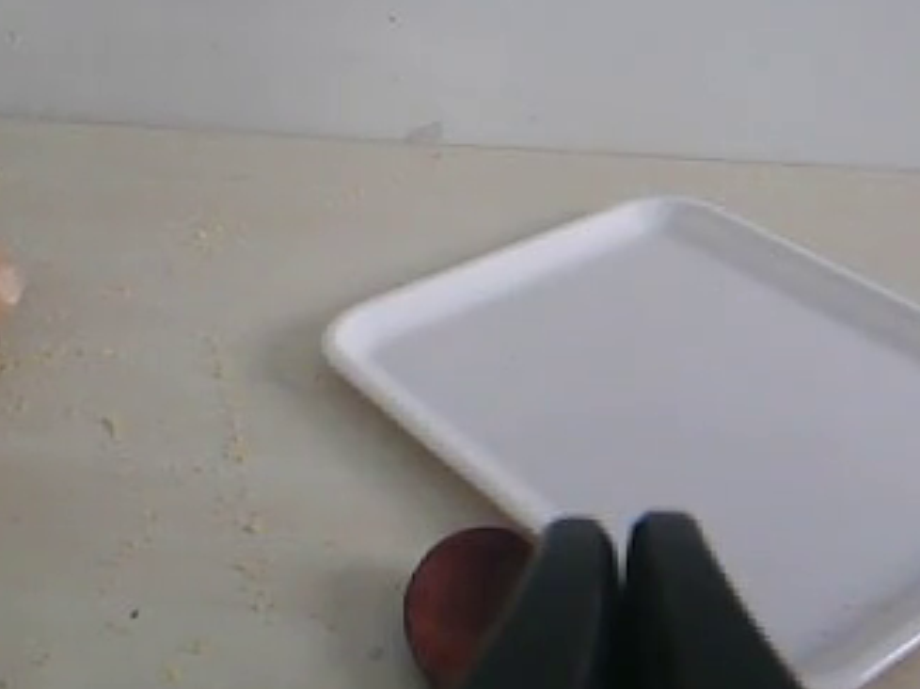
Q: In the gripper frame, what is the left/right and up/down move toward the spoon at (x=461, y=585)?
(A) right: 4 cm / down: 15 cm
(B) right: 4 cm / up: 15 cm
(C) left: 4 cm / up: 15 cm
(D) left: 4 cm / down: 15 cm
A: (D)
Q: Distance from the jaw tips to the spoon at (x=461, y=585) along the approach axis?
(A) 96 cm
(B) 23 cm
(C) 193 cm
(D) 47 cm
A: (B)
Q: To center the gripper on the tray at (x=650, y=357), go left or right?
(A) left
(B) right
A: (B)
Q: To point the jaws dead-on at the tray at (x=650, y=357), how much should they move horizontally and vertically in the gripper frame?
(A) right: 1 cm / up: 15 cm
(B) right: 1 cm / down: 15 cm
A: (B)
